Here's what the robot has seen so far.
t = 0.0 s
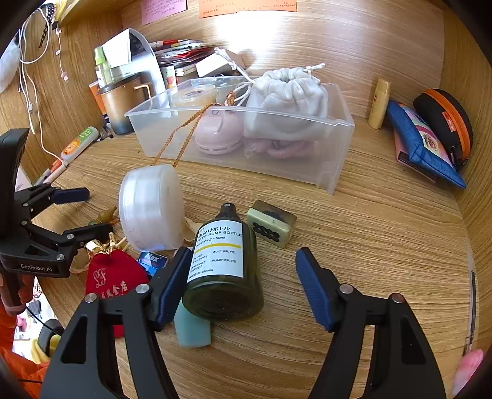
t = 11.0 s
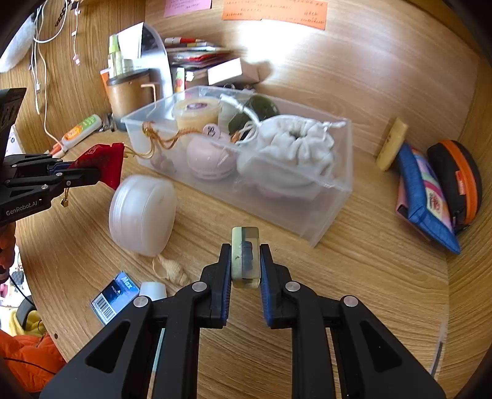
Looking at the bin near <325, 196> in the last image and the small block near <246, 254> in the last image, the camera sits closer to the small block.
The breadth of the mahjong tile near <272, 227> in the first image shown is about 1.4 in.
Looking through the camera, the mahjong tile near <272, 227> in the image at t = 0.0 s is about 5.1 in away.
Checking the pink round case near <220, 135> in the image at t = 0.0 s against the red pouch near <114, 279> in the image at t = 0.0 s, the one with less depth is the red pouch.
